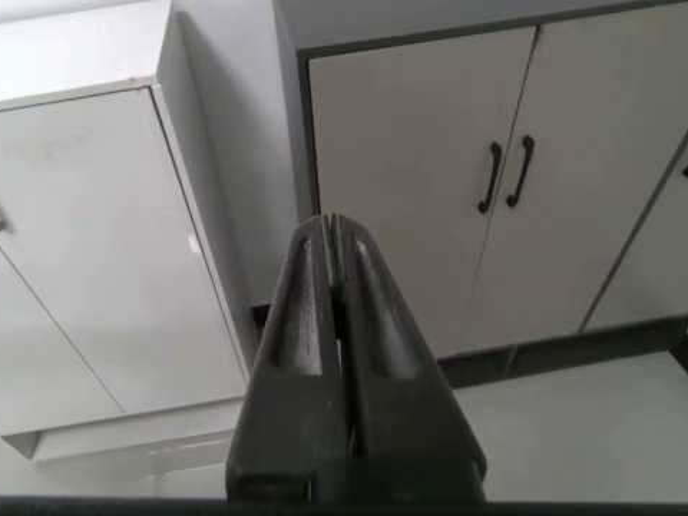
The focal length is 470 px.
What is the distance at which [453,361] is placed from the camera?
3.731ft

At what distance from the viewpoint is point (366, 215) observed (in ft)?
2.289

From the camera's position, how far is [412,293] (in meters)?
0.870

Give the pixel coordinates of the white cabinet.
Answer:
(27, 244)

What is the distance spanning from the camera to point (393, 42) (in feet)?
1.732
